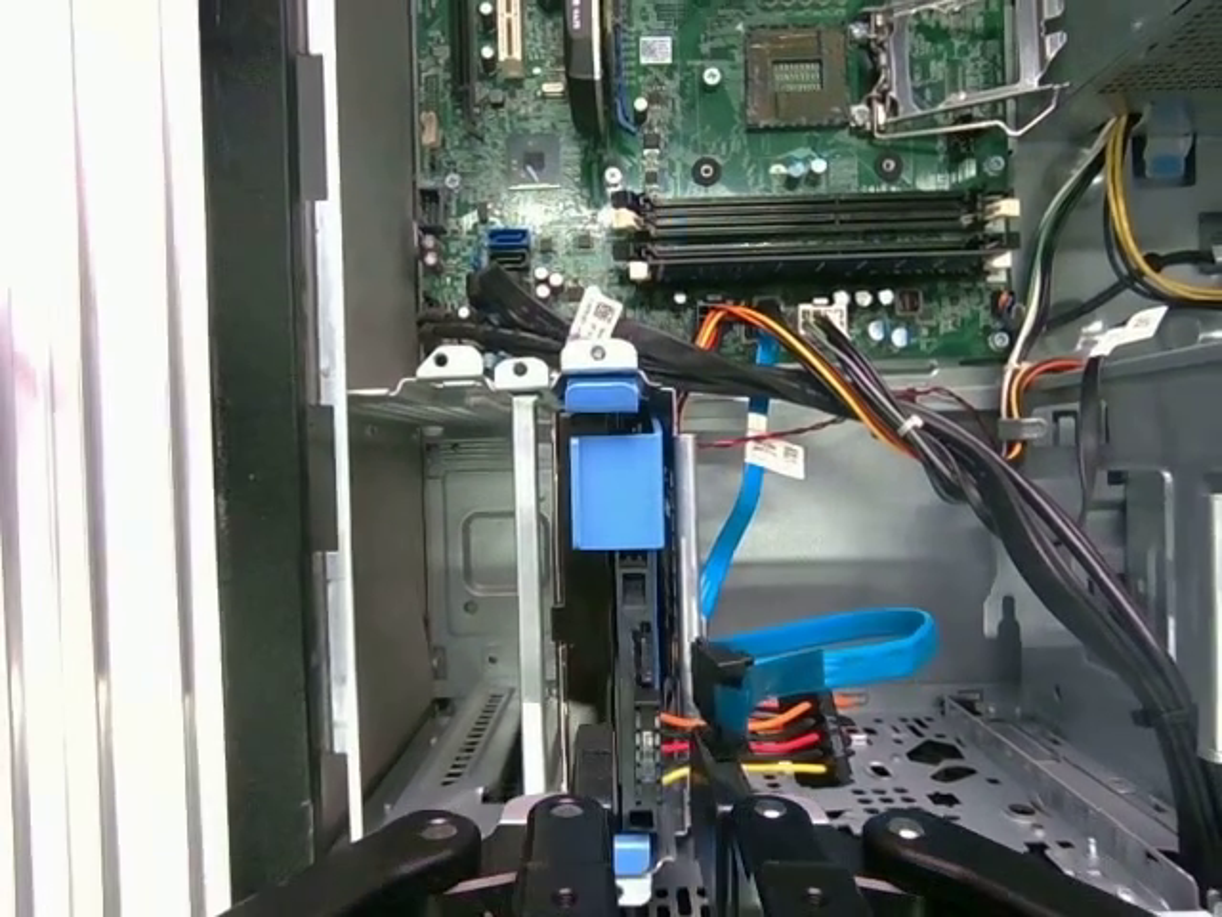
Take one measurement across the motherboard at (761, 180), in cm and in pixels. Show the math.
True size ≈ 24.5 cm
Edges: (419, 180), (1009, 180)
Size in the image = 1009 - 419 = 590 px
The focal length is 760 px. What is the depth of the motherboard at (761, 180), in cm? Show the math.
Distance = focal length · true size / size in the image = 760 · 24.5 / 590 = 31.6 cm
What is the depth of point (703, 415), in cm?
32.7
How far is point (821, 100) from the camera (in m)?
0.31
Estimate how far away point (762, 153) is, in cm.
31.4
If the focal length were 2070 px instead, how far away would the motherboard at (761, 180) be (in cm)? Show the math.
Distance = focal length · true size / size in the image = 2070 · 24.5 / 590 = 86.0 cm
